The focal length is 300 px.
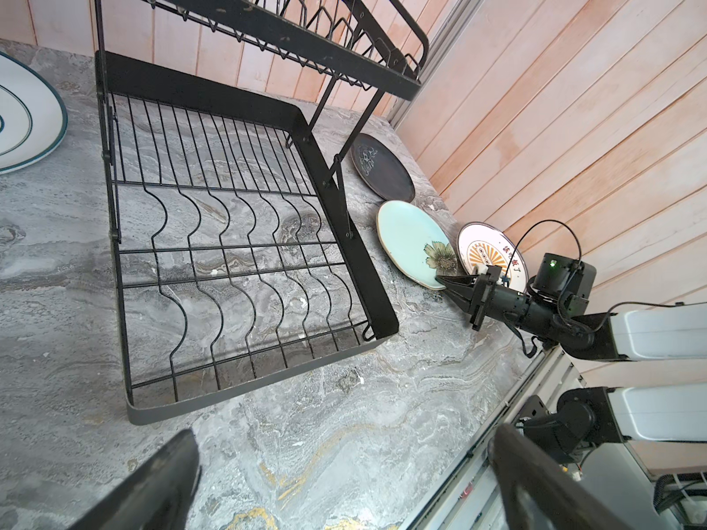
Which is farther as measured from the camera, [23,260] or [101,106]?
[101,106]

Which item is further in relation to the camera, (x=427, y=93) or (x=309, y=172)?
(x=427, y=93)

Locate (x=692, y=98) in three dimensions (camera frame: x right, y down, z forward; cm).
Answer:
(57.4, -26.4, 53.4)

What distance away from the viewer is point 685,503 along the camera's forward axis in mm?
587

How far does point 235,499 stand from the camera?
258mm

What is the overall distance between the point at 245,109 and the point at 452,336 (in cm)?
50.4

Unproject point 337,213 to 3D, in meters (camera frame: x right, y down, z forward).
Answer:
(-0.025, -0.074, 0.464)

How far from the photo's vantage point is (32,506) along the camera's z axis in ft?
0.648

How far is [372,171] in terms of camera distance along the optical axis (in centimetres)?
66.8

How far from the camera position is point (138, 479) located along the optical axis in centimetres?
6.9

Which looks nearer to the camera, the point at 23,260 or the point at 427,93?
the point at 23,260

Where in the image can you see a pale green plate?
[411,238]

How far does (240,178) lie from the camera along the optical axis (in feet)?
1.503

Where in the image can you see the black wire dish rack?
(370, 294)

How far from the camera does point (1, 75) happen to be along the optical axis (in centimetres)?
33.5

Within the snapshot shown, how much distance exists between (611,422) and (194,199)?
0.599 meters

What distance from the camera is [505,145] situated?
0.740 metres

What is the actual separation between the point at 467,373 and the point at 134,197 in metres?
0.539

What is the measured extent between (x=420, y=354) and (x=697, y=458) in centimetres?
60.6
